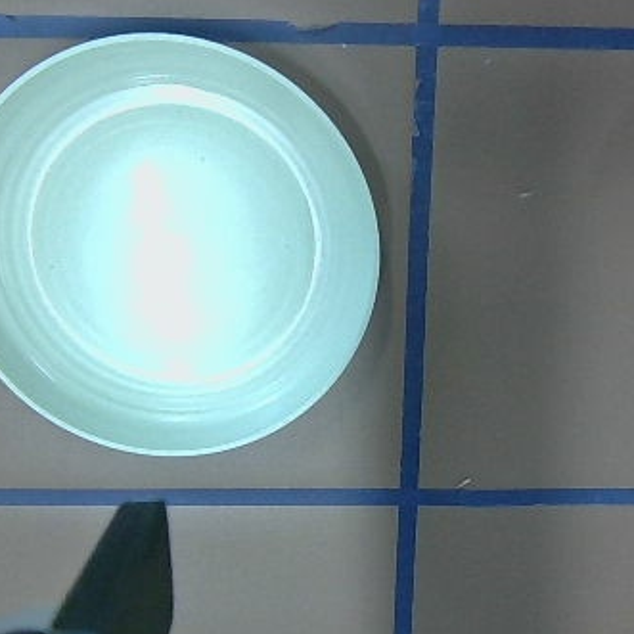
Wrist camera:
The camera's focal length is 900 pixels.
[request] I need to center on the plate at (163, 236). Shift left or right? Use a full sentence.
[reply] The lateral correction needed for the plate is to the left.
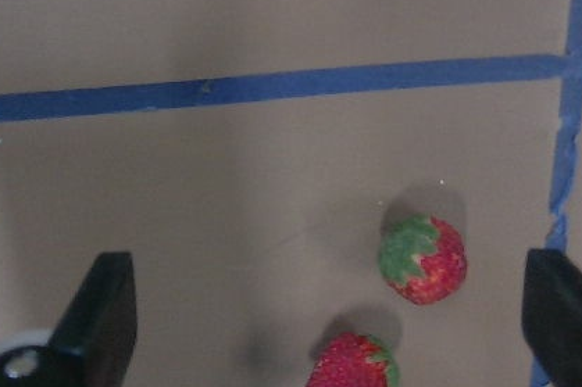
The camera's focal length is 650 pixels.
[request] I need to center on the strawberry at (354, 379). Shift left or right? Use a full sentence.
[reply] The lateral correction needed for the strawberry at (354, 379) is to the right.
